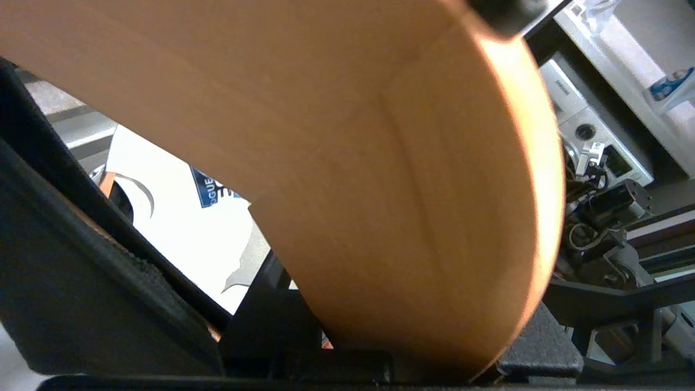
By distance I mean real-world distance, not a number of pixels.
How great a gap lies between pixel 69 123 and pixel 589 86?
5.562 ft

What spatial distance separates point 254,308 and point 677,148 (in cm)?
157.8

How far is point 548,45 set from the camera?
136.5 cm

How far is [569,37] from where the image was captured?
1.30m

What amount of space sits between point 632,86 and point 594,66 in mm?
141

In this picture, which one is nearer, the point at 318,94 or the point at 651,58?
the point at 318,94

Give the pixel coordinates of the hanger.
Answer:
(352, 162)

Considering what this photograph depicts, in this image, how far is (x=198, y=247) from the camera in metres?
0.84

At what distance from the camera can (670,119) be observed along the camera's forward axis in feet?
4.04

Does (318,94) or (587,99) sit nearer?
(318,94)

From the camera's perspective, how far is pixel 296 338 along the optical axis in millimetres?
79

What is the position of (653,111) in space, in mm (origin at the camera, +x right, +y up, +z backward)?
(1031, 295, -1206)

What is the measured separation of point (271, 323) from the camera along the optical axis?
0.271 ft

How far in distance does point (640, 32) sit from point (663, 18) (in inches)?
2.90

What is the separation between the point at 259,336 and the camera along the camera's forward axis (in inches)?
3.12

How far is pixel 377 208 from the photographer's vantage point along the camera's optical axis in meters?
0.06

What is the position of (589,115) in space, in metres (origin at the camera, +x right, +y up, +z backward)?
(0.904, 0.312, -1.336)
